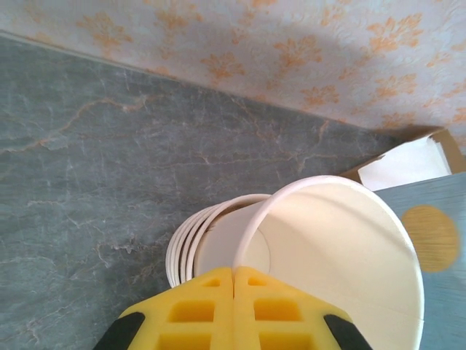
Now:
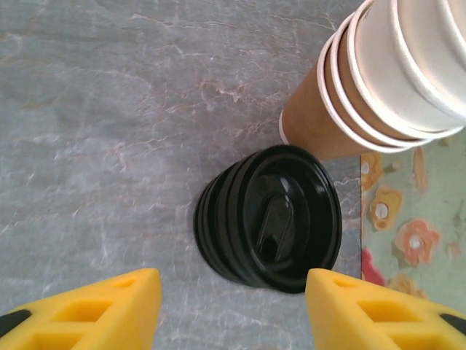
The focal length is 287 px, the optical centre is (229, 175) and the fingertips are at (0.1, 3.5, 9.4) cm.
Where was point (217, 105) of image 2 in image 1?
[114, 261]
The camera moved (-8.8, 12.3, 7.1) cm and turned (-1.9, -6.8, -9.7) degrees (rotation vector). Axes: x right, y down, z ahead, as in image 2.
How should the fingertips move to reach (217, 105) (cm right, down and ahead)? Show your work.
In image 1: (114, 261)
Lens distortion: small
Without the rotation = (114, 261) rotated by (1.9, 6.8, 9.7) degrees = (141, 231)
Shift in y = 231 - 105 = 126 px
Pixels from centre = 231 - 175 = 56 px
Depth = (focal length × move down - pixels from centre × move ahead) / shift = (287 × 12.3 - 56 × 7.1) / 126 = (3530.1 - 397.6) / 126 = 3132.5 / 126 = 24.9 cm
Right of the camera = (x - centre x) × depth / focal length = (217 - 229) × 24.9 / 287 = -1.0 cm
Down from the camera = (y - centre y) × depth / focal length = (105 - 175) × 24.9 / 287 = -6.1 cm
From the fingertips = (right, down, depth) - fingertips = (-1.0, -6.1, 24.9) - (0.1, 3.5, 9.4) = (-1.1, -9.6, 15.5) cm
Would the fingertips close on that exact spot? no
